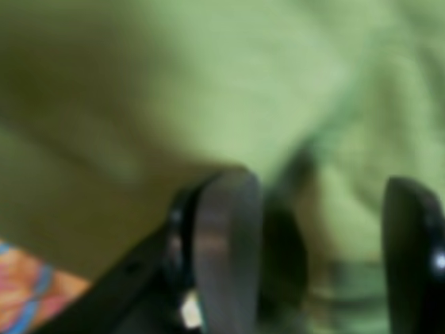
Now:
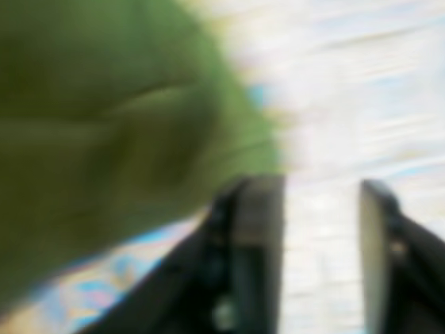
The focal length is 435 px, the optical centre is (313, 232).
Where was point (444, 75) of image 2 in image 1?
out of view
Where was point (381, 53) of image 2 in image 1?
out of view
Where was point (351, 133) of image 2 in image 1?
out of view
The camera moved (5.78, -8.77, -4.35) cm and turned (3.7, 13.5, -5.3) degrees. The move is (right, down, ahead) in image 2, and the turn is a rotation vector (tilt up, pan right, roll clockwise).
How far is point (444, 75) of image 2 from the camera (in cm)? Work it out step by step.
In image 1: out of view, so can't triangulate
Depth by eye ≈ 27.1 cm
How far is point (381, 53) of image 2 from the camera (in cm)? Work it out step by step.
In image 1: out of view, so can't triangulate
Depth by eye ≈ 26.1 cm
